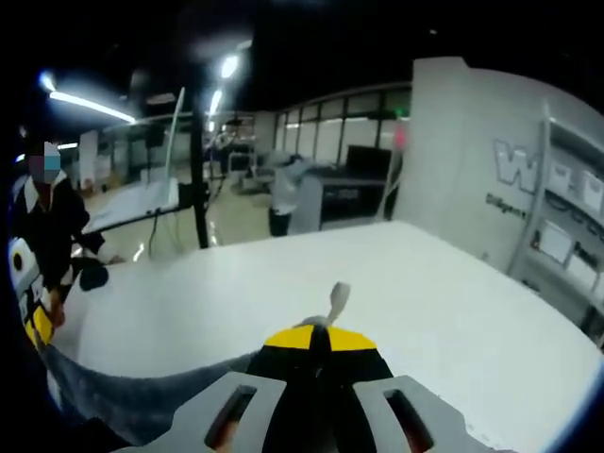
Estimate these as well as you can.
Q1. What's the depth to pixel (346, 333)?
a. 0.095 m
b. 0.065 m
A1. a.

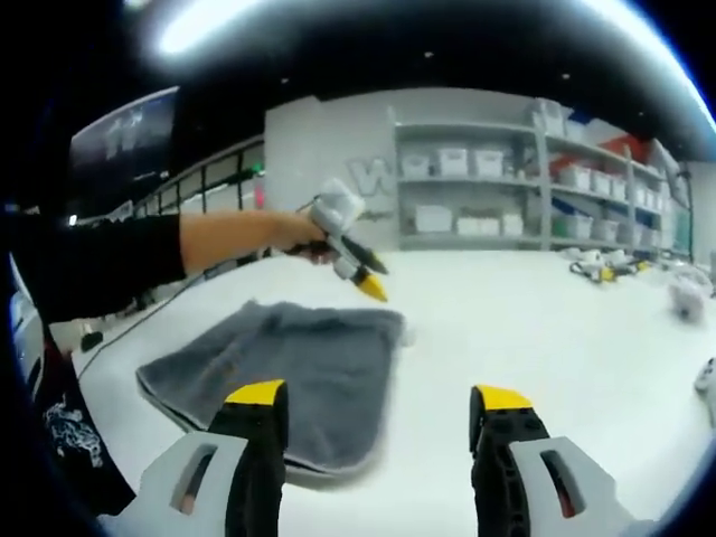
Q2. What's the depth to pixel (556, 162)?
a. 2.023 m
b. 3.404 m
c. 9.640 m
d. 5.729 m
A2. a.

